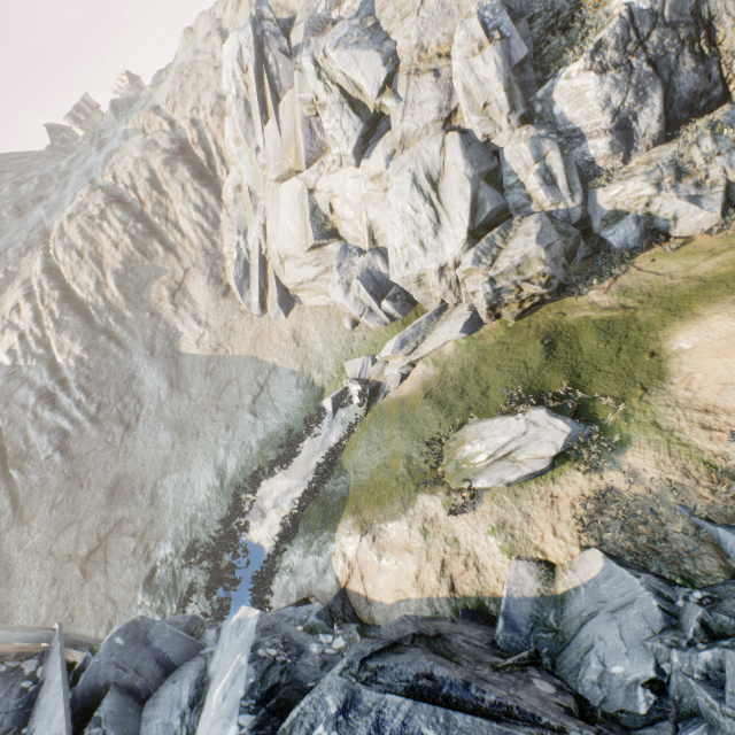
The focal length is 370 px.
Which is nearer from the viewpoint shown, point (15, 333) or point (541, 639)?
point (541, 639)

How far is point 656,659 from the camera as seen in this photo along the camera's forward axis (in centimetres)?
466

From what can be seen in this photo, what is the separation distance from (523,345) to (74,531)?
27.4 meters

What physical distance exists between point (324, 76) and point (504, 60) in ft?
29.1

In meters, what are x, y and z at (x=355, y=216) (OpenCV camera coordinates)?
(-0.63, -7.83, 19.06)

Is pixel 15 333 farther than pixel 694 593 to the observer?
Yes

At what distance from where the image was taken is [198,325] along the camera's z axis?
89.0 ft

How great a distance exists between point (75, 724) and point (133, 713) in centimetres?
121

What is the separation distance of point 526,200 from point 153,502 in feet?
81.5

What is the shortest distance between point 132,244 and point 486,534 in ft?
117

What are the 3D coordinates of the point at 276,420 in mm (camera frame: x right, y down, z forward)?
(-5023, 2938, 20219)

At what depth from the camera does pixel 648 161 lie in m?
11.5

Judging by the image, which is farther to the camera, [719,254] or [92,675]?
[719,254]

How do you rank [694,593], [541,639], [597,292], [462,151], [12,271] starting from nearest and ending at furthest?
[694,593] < [541,639] < [597,292] < [462,151] < [12,271]

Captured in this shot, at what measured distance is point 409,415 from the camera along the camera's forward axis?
45.5 feet

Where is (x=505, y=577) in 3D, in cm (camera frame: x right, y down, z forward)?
(315, 477, 837)

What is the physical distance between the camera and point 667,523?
7.06 m

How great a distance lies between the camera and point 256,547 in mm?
16734

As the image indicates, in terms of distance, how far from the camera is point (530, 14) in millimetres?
12586

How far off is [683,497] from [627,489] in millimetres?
908

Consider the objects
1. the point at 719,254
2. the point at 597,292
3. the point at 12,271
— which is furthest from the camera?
the point at 12,271

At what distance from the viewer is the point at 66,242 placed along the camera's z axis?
35125 millimetres

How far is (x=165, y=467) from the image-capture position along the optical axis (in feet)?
75.6
